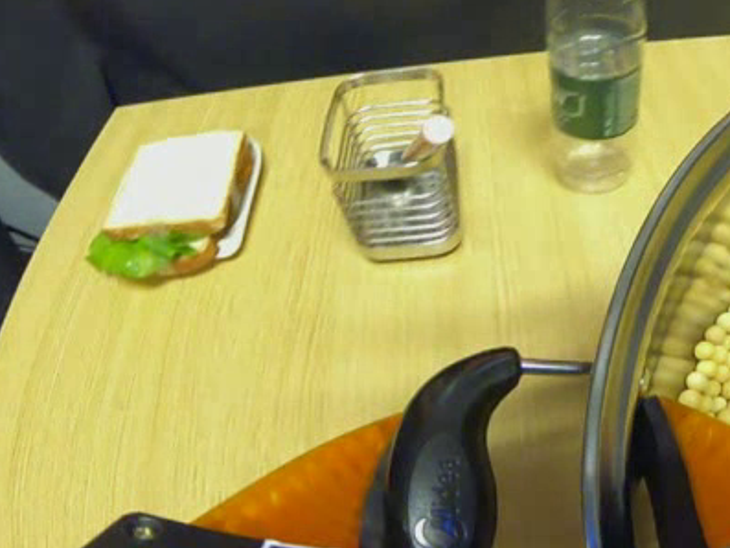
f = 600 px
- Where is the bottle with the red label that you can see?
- The bottle's label is green, not red, and it stands near the back edge of the table.
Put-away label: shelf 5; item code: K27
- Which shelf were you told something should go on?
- Shelf 5
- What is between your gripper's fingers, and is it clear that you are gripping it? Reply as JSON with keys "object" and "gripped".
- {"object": "side of a metal pot with a black handle", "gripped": "unclear"}
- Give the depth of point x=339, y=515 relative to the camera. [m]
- 0.102 m
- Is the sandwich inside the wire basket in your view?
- No, the sandwich is on a small white plate to the left of the basket.
